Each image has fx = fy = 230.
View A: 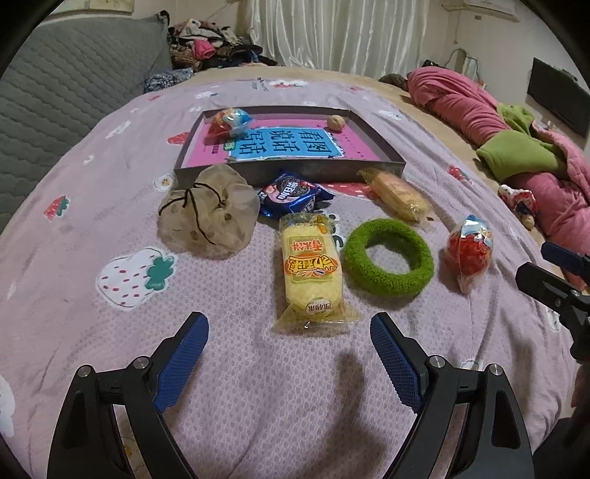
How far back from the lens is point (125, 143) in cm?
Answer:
32.7
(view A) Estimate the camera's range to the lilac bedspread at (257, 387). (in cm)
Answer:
11.9
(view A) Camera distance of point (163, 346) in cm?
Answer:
7.9
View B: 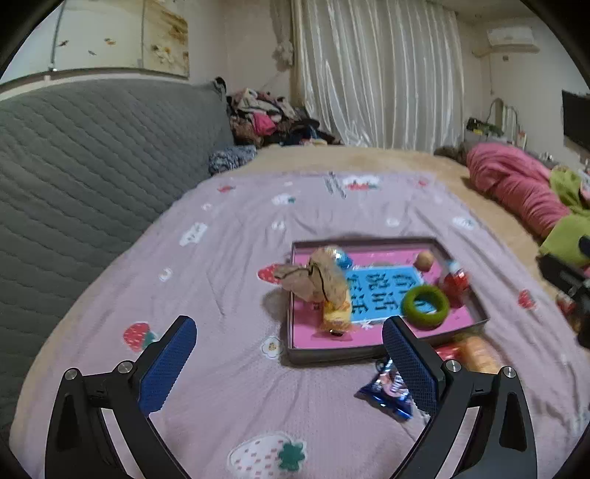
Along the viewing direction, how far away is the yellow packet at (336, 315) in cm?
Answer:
28.9
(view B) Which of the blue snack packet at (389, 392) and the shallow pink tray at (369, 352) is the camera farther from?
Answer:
shallow pink tray
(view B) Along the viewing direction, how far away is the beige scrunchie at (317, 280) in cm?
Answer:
28.9
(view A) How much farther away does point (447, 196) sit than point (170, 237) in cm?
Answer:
8.1
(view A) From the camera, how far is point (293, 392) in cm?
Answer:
11.8
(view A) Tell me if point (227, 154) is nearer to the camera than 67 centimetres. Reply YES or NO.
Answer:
YES
